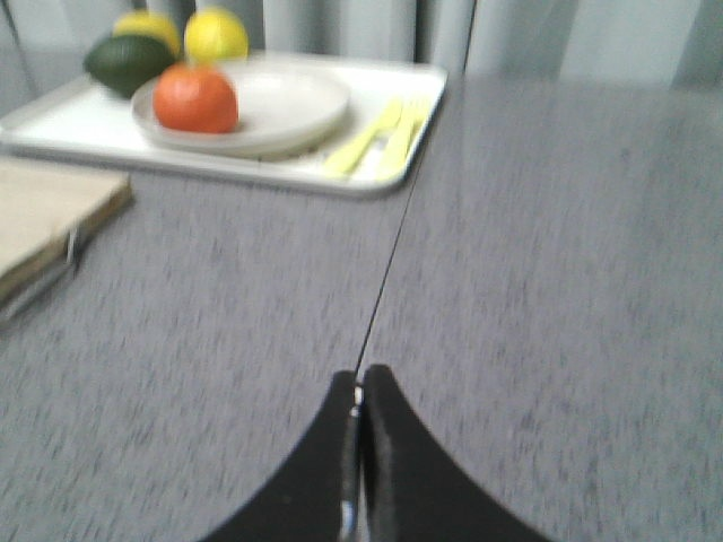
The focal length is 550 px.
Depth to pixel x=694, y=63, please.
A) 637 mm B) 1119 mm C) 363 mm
A
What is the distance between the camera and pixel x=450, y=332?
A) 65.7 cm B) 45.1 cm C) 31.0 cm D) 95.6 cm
C
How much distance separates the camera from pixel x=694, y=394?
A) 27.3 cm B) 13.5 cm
A
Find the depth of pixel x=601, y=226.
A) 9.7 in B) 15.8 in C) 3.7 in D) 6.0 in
B
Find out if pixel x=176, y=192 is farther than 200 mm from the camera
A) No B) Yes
B
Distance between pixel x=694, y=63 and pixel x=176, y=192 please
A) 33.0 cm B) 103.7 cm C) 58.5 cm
C
